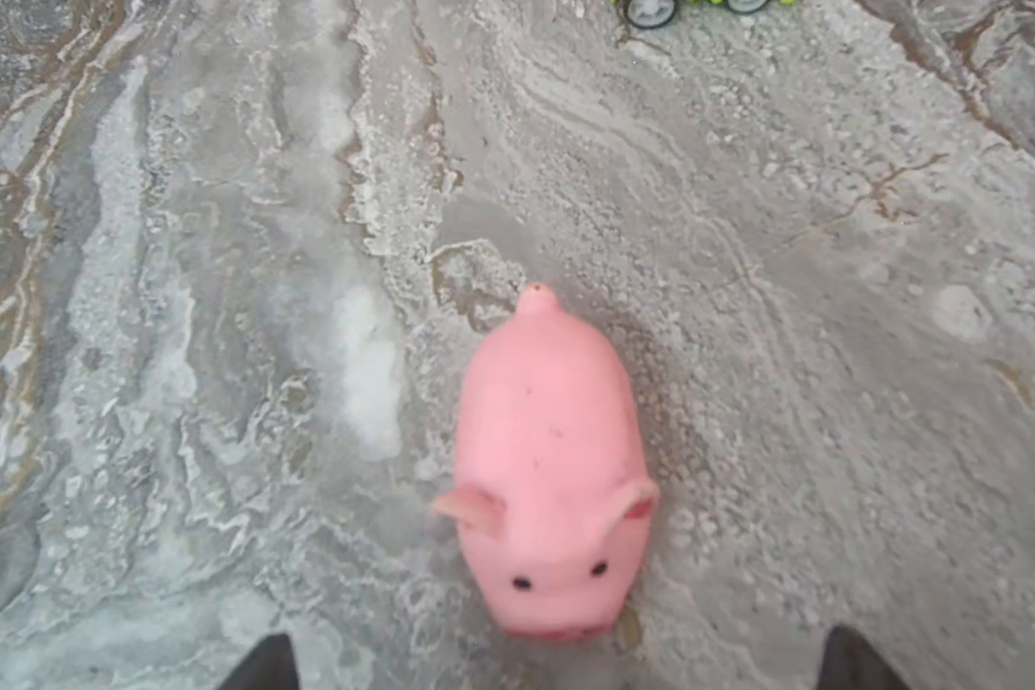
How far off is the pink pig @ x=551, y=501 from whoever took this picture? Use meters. The depth is 0.11 m.
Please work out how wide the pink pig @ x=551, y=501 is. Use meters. Roughly 0.03 m.
